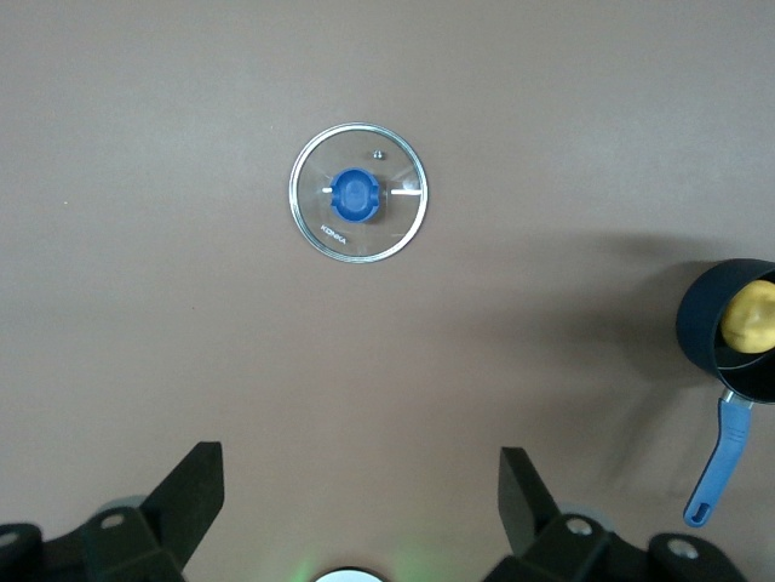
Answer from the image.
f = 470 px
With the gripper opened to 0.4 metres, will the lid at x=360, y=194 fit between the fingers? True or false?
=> true
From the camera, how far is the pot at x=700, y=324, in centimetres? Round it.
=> 57
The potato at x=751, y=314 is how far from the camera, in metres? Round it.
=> 0.56
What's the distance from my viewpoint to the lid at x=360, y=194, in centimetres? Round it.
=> 54
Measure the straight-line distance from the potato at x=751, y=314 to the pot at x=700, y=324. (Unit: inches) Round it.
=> 2
